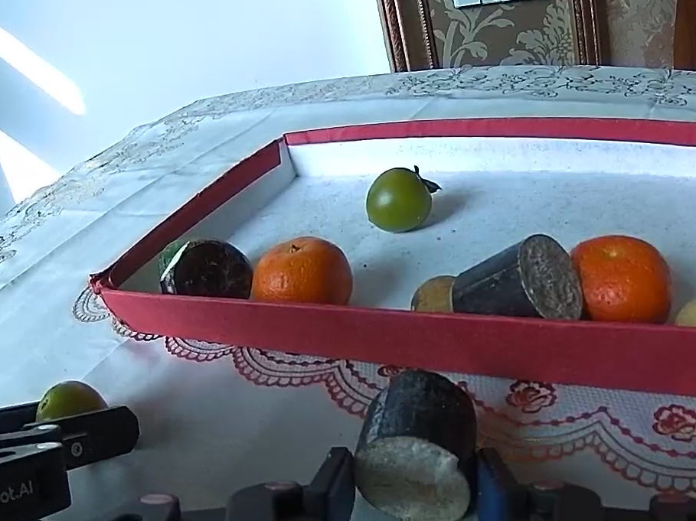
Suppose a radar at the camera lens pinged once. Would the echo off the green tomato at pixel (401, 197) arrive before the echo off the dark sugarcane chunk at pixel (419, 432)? No
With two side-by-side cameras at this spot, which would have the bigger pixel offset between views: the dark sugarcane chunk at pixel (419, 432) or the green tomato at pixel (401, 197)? The dark sugarcane chunk
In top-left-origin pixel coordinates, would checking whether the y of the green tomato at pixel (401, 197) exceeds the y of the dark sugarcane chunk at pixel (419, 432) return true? No
